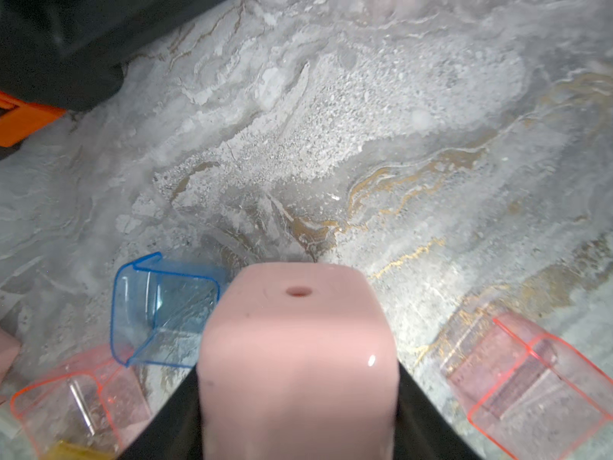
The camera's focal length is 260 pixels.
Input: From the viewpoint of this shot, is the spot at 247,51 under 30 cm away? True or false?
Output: True
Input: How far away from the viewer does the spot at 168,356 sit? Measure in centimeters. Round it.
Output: 17 cm
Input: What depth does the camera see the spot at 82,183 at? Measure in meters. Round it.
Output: 0.16 m
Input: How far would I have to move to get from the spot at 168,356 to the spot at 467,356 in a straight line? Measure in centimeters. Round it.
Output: 19 cm
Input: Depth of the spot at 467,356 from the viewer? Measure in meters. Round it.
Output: 0.17 m
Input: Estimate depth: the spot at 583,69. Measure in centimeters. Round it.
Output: 14 cm
